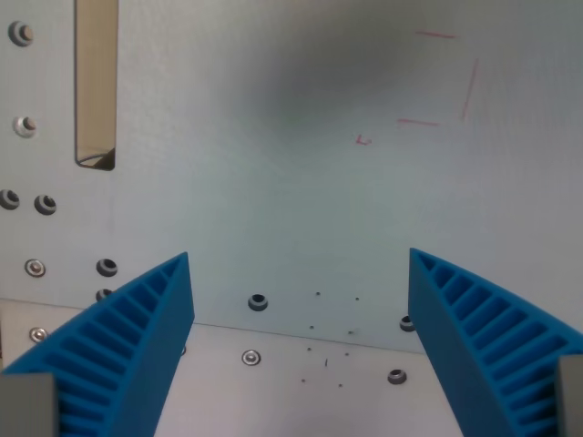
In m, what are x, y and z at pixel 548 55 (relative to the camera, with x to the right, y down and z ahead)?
(0.191, -0.131, 0.416)

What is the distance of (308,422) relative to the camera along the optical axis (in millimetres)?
550

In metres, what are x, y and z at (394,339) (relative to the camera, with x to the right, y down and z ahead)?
(0.095, 0.100, 0.514)

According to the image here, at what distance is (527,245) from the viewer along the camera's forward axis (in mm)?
477

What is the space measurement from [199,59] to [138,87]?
52 mm

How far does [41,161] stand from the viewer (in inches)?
17.63

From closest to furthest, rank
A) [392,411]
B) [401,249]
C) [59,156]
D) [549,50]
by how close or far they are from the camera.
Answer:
[549,50] → [59,156] → [401,249] → [392,411]

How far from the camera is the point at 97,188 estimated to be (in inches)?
17.97

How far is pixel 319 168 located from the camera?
45.0cm

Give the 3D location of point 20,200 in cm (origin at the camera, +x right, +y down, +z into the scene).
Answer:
(-22.5, -2.5, 46.1)

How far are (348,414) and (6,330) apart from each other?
13.05 inches

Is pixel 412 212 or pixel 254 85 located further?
pixel 412 212

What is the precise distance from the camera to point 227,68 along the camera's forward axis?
0.418 meters

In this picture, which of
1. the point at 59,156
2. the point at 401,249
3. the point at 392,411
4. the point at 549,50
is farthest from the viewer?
the point at 392,411

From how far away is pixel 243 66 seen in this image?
1.371 ft

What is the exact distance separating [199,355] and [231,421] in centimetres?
8.3

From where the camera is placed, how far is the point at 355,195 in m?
0.459

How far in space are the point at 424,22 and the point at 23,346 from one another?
1.475 feet

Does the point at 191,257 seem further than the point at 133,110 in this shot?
Yes

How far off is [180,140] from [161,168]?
0.029 metres

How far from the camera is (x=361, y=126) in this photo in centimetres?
43.6

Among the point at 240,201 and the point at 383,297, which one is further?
the point at 383,297

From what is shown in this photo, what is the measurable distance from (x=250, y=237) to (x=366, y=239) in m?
0.100
